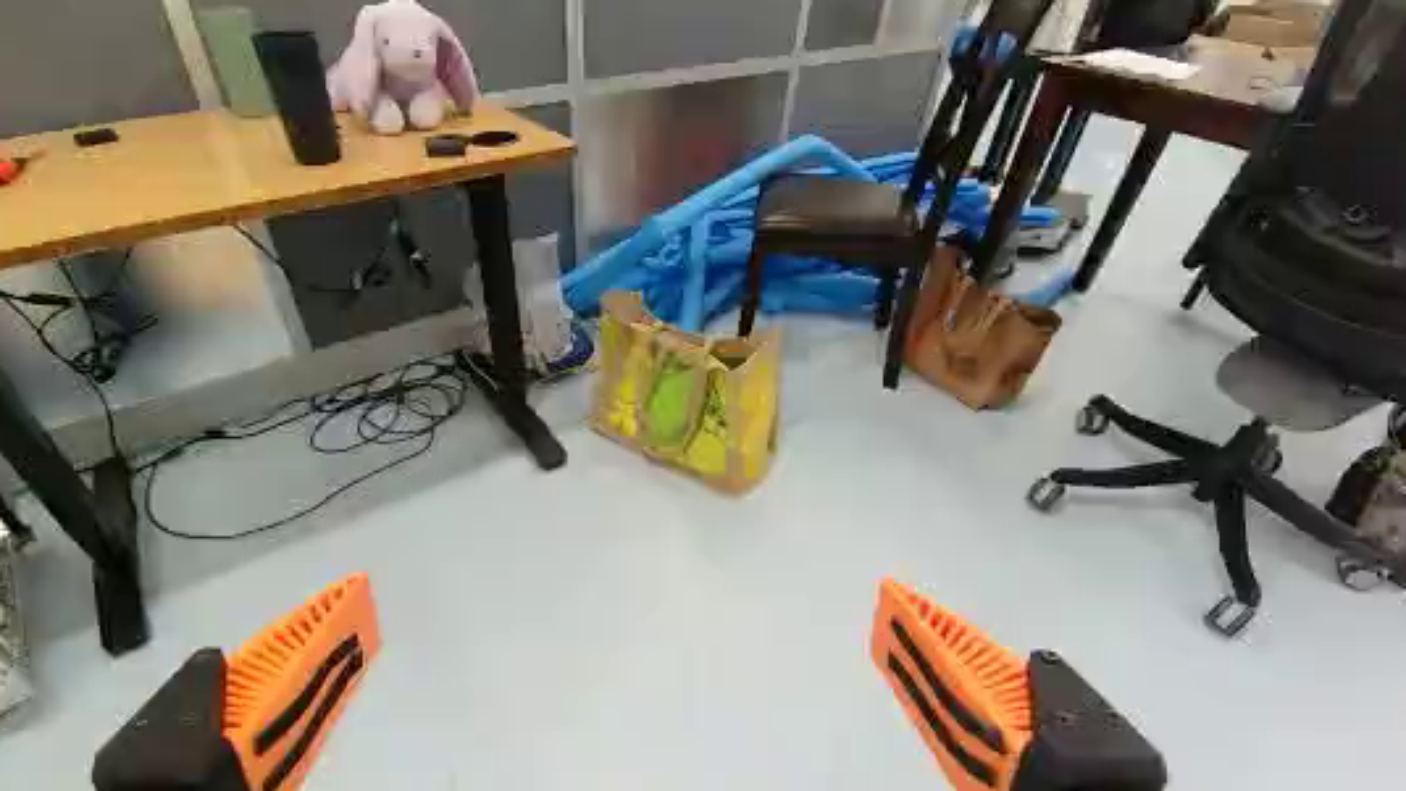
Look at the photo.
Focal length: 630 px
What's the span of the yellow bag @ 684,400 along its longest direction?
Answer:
0.47 meters
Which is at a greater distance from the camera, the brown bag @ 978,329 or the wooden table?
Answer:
The brown bag
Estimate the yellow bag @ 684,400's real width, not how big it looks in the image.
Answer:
0.31 meters
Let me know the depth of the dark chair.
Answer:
1.67 meters
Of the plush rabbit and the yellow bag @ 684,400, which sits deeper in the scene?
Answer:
The yellow bag
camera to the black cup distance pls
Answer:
0.92 meters
